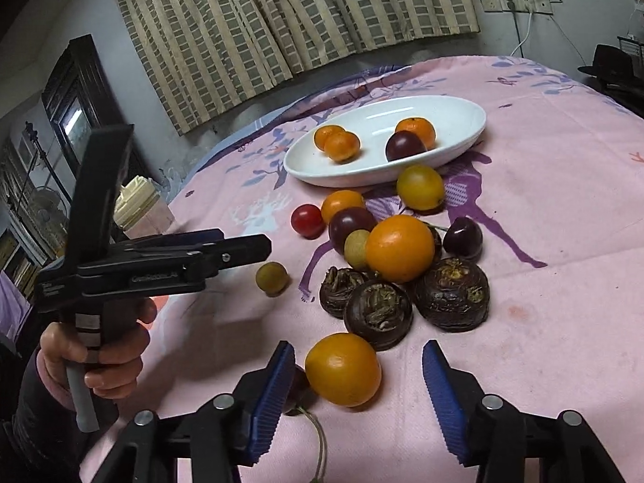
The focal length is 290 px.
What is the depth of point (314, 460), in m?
0.12
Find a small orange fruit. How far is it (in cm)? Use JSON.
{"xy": [343, 369], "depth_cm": 12.3}
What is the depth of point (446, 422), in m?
0.08
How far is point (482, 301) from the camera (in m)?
0.14
